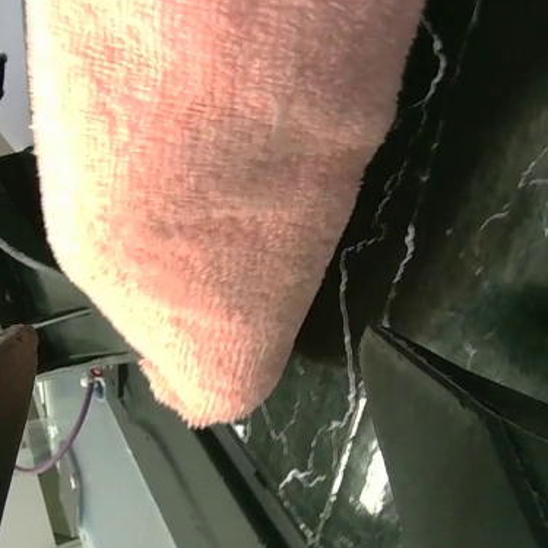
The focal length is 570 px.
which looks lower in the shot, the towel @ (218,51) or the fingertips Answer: The fingertips
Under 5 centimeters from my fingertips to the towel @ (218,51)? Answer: No
